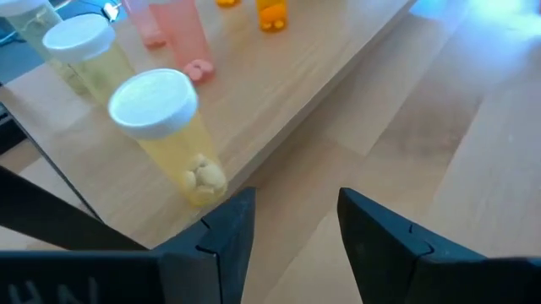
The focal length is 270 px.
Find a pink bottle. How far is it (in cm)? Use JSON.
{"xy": [184, 43], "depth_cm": 17.0}
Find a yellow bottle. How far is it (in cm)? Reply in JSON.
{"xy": [30, 15], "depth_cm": 15.1}
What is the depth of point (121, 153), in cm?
16.2
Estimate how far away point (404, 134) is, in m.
0.207
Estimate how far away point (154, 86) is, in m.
0.100
